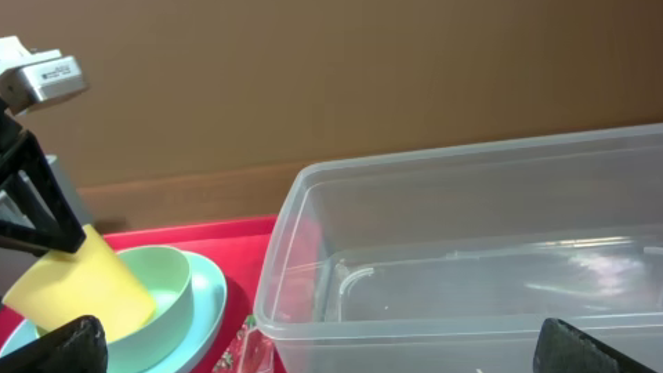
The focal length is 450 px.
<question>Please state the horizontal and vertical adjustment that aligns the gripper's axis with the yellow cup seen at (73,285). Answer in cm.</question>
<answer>To center the yellow cup seen at (73,285) on the tool axis, the gripper moves 16.6 centimetres left and 12.1 centimetres down.</answer>
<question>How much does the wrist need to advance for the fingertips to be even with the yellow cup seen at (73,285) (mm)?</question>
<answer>The yellow cup seen at (73,285) is 167 millimetres ahead.</answer>
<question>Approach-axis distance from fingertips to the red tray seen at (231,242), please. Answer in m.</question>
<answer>0.324 metres along the approach axis.</answer>
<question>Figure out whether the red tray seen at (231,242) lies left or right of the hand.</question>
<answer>Going by the photo, left.</answer>
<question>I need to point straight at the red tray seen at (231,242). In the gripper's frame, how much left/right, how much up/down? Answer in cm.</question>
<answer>To center the red tray seen at (231,242) on the tool axis, the gripper moves 9.5 centimetres left and 18.8 centimetres down.</answer>
